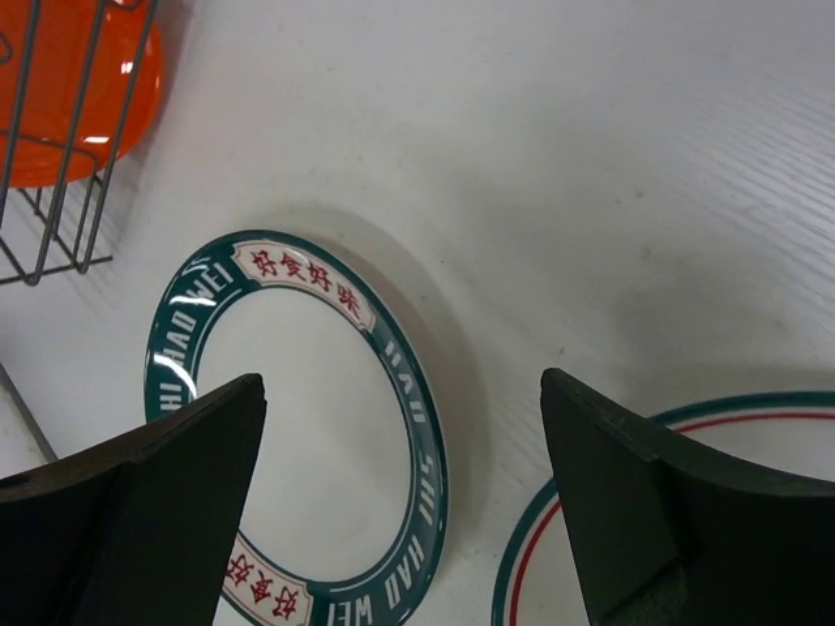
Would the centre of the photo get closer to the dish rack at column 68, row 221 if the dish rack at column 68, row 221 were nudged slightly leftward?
no
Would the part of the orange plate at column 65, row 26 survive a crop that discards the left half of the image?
no
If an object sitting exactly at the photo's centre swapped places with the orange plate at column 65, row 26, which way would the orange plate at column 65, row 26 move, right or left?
right
